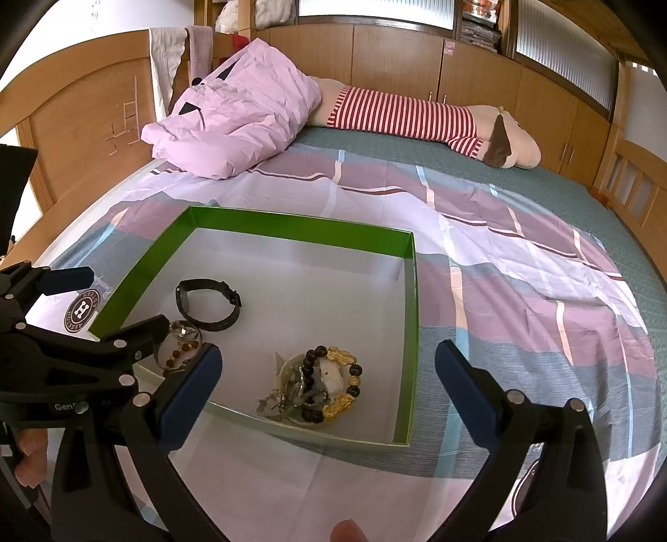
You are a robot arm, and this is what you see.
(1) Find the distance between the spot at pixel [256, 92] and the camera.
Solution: 548 millimetres
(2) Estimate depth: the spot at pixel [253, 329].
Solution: 249 millimetres
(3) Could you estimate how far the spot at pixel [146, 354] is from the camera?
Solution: 102 millimetres
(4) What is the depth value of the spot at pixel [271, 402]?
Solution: 190 millimetres
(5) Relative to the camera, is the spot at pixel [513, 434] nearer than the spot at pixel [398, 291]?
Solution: Yes
